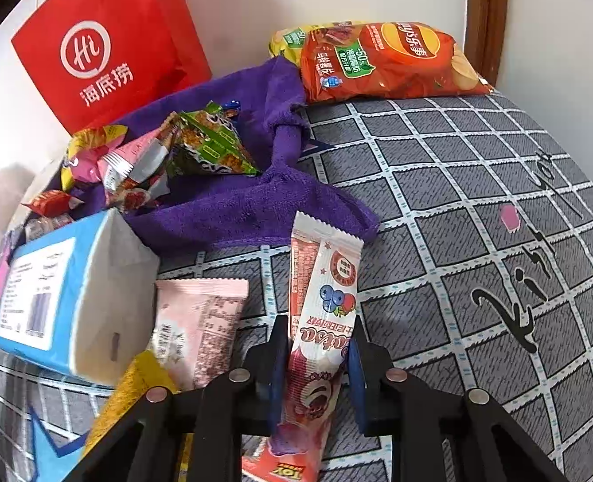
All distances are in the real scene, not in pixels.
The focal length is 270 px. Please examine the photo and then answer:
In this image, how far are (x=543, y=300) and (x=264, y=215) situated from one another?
0.528 ft

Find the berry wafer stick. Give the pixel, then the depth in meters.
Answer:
(321, 307), 0.097 meters

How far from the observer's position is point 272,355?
0.087 metres

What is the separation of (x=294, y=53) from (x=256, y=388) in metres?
0.327

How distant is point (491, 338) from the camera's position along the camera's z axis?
0.100 metres

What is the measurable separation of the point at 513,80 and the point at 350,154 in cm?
41.8

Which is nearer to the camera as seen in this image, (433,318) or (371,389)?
(371,389)

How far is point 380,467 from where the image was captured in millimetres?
81

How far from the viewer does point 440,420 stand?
0.055 m

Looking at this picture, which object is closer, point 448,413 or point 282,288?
point 448,413

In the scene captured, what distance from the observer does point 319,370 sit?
0.093 m

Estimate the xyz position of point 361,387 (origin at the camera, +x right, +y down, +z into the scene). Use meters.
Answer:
(0.019, 0.044, 0.072)

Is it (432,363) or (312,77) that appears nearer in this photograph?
(432,363)

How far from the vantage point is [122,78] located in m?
0.250

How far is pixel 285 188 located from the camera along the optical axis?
0.133 metres

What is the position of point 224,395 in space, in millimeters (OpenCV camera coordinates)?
(-21, 43, 66)

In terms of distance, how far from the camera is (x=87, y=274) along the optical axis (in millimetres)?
100

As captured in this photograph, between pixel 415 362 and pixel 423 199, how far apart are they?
0.098 metres
